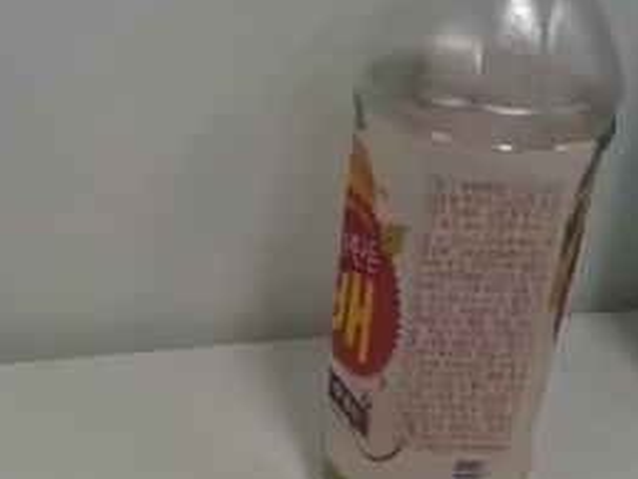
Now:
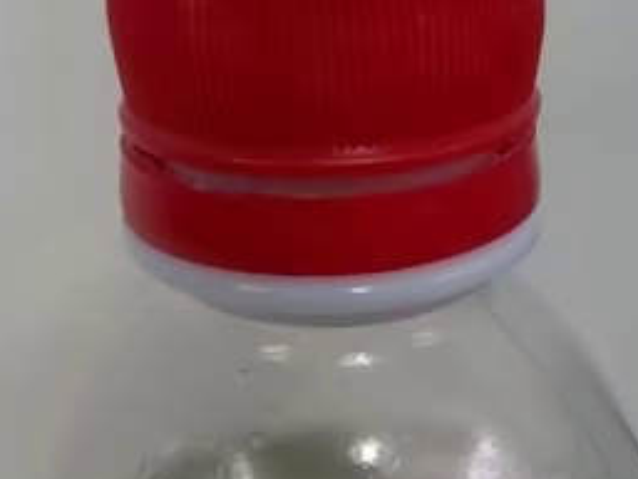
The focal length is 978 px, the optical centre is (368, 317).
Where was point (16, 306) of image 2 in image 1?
[215, 74]
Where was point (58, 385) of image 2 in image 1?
[229, 133]
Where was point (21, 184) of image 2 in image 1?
out of view
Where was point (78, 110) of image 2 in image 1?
out of view
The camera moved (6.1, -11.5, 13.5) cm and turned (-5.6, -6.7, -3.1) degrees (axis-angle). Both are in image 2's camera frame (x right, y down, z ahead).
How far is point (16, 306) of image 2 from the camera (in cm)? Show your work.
In image 1: (215, 74)
Lens distortion: small
Without the rotation = (215, 74) rotated by (5.6, 6.7, 3.1) degrees = (344, -32)
Disparity in y = -32 - 306 = -338 px
Pixels from centre = -32 - 317 = -349 px
Depth = (focal length * move down - pixels from centre * move ahead) / disparity = (978 * (-11.5) - (-349) * 13.5) / (-338) = (-11247 - (-4711.5)) / (-338) = -6535.5 / (-338) = 19.3 cm
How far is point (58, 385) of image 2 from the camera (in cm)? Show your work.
In image 1: (229, 133)
Lens distortion: small
Without the rotation = (229, 133) rotated by (5.6, 6.7, 3.1) degrees = (355, 30)
Disparity in y = 30 - 385 = -355 px
Pixels from centre = 30 - 317 = -287 px
Depth = (focal length * move down - pixels from centre * move ahead) / disparity = (978 * (-11.5) - (-287) * 13.5) / (-355) = (-11247 - (-3874.5)) / (-355) = -7372.5 / (-355) = 20.8 cm
